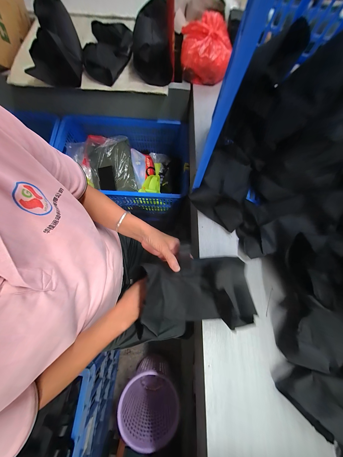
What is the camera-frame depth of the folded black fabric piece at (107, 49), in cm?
57.5
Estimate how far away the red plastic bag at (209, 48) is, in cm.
58.2
